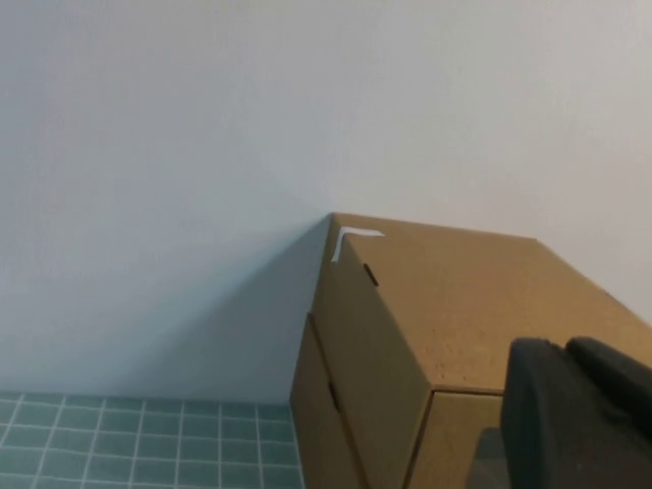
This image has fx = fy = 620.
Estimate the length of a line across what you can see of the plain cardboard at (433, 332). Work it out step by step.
Actual size ≈ 31.1 cm
Opposite edges: (331, 369), (586, 278)
Size in the image = √((586 - 331)² + (369 - 278)²) = 271 px
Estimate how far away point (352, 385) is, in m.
0.592
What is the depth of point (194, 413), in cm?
79.3
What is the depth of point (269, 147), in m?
0.678
